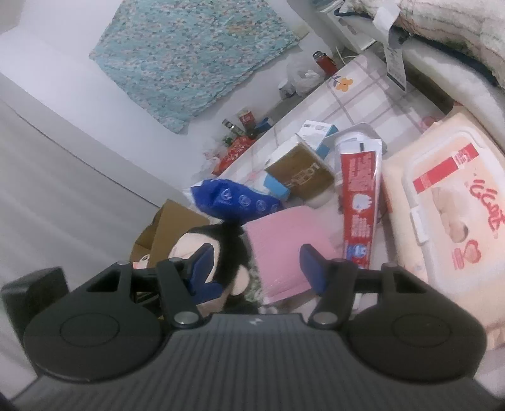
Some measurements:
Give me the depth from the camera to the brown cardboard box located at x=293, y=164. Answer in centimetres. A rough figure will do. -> 28 cm
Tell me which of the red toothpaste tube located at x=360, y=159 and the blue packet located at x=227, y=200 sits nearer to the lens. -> the red toothpaste tube
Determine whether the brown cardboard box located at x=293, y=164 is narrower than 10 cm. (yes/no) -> yes
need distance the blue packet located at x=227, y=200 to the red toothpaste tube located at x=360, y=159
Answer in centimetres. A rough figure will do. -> 16 cm
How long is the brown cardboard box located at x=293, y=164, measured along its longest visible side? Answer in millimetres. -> 82 mm
